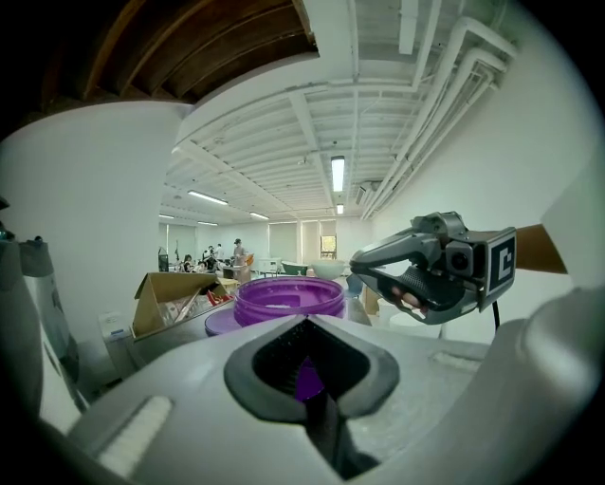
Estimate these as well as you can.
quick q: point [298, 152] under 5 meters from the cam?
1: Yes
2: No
1
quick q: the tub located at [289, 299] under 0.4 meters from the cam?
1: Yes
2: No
1
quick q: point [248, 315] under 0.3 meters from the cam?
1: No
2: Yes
2
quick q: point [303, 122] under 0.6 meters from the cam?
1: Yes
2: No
2
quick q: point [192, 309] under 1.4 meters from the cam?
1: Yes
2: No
1
